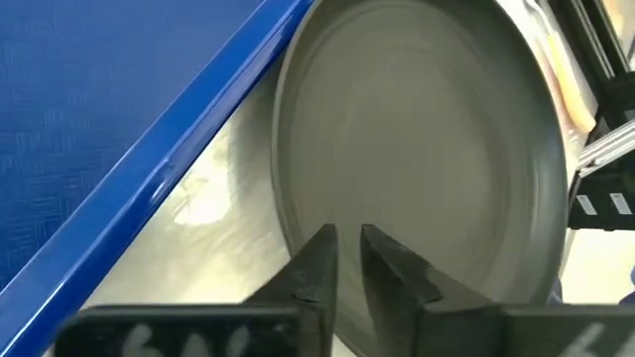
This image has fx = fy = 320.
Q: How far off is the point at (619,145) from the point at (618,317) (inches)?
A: 16.6 inches
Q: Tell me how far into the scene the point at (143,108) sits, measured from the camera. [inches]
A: 5.3 inches
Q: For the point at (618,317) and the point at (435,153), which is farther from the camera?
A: The point at (435,153)
